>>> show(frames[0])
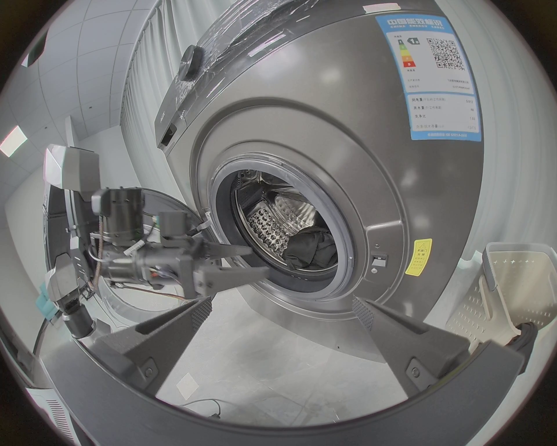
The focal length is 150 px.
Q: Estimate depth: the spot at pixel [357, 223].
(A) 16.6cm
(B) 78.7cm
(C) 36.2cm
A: A
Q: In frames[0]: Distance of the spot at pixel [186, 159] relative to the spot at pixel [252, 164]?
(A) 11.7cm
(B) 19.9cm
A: B
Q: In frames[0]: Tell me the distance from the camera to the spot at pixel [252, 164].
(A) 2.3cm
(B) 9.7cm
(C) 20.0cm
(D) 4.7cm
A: C
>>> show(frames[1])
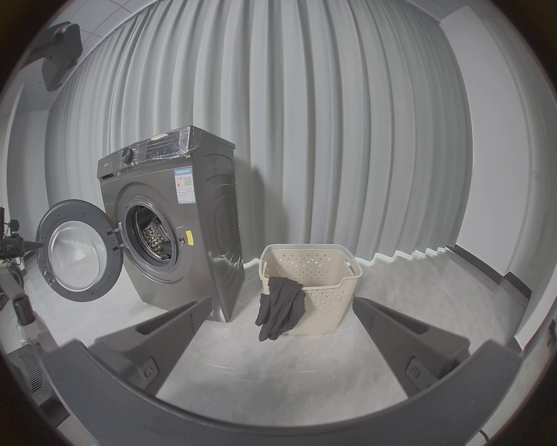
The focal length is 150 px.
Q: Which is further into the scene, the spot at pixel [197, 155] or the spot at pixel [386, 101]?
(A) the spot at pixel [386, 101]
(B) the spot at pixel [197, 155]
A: A
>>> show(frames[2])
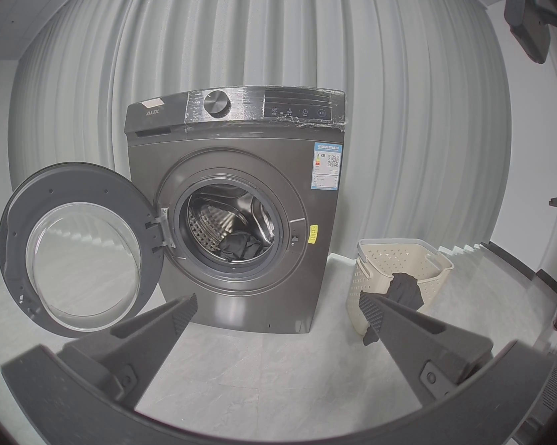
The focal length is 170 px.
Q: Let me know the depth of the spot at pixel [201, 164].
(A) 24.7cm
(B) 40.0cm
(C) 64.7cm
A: B
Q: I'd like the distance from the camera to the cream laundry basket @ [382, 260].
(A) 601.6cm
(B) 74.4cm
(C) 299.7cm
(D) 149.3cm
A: B
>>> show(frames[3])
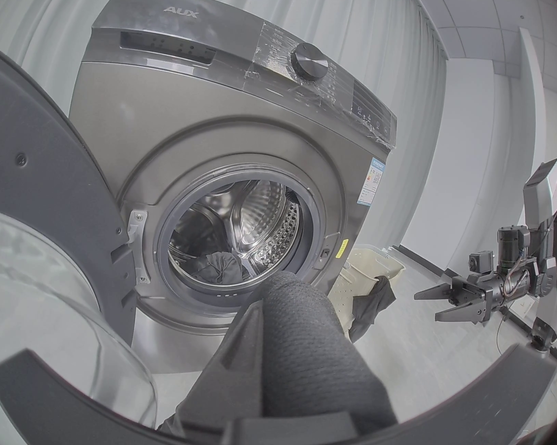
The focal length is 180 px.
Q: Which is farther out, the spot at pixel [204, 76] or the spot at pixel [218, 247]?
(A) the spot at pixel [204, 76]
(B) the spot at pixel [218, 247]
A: B
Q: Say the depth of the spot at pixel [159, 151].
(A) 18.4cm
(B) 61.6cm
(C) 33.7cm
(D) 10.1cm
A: A
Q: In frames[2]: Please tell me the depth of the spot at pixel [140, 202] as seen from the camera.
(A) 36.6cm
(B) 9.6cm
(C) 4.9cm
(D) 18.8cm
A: A
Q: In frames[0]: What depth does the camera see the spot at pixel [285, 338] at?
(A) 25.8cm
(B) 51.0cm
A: B
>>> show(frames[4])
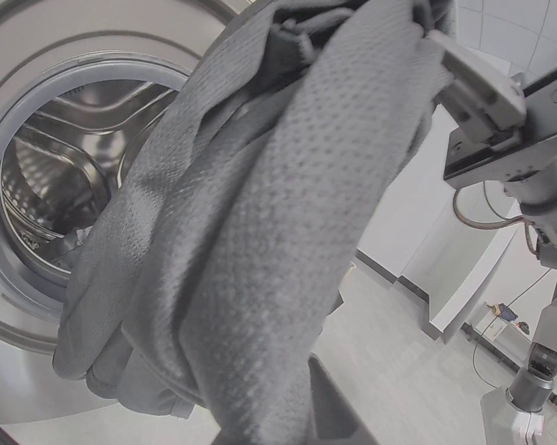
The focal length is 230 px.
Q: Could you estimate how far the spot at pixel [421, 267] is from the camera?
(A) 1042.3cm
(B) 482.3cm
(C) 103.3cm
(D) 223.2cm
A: D
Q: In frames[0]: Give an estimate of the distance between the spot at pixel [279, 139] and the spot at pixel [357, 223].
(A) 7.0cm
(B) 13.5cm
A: B
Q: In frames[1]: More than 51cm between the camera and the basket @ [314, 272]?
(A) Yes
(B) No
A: A
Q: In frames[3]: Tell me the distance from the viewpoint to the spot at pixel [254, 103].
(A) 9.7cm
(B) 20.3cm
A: B
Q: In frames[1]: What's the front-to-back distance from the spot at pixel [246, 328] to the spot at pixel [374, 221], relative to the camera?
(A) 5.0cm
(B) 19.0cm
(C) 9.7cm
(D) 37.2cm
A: D
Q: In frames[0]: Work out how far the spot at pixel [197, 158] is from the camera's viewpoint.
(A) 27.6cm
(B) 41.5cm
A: A
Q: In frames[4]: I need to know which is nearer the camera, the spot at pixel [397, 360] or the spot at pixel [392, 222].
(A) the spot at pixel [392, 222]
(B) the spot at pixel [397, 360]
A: B
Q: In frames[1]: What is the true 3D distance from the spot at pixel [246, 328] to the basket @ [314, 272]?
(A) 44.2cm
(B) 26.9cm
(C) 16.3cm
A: A
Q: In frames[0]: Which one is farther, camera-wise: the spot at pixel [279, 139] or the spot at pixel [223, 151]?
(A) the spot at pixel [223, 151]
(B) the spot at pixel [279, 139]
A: A
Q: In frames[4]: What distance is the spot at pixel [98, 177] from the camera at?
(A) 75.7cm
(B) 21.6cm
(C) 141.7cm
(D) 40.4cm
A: D
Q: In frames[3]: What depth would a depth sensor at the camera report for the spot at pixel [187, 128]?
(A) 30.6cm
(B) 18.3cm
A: B
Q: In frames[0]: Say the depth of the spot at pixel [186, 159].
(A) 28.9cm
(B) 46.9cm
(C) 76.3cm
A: A
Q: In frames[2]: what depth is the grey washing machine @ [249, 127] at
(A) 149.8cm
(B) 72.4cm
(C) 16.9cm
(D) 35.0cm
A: D
